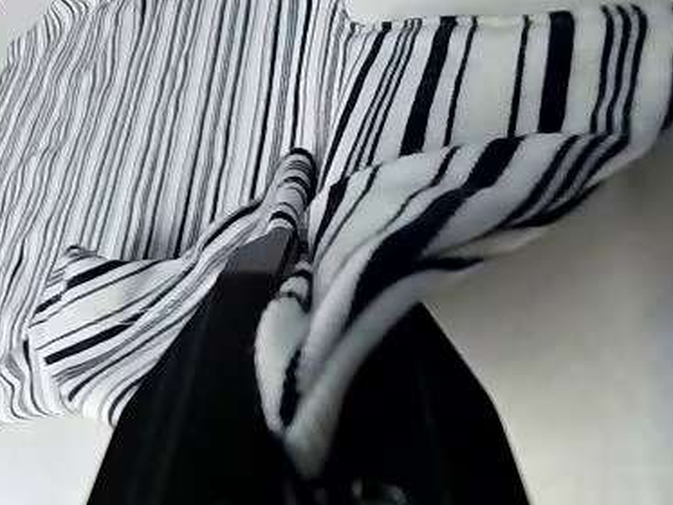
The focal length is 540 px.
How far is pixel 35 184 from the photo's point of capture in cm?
29.5

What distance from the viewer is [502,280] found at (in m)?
0.116

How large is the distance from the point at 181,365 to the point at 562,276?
0.262ft

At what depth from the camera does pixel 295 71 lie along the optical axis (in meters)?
0.177

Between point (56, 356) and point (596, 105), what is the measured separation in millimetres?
167

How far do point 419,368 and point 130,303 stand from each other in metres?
0.124

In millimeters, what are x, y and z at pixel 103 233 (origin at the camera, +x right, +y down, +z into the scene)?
(-99, -8, 230)

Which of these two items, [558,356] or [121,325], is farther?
[121,325]

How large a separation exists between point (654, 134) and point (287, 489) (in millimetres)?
89

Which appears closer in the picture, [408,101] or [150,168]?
[408,101]

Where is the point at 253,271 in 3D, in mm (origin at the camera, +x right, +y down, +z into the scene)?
(-11, 3, 75)

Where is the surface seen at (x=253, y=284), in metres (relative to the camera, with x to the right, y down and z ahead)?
(-0.011, 0.004, 0.073)

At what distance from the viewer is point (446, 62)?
0.424 feet

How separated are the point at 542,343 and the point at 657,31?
0.064 meters

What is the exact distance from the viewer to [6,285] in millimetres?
281

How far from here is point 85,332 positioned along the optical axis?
0.562ft

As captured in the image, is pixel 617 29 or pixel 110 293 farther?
pixel 110 293

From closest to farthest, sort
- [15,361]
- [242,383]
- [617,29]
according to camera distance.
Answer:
[242,383]
[617,29]
[15,361]

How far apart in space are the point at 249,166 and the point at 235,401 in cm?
11.9

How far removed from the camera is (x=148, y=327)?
0.157 meters

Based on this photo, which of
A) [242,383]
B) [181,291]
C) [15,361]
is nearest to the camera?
[242,383]

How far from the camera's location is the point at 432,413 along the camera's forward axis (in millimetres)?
62

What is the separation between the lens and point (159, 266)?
173 millimetres
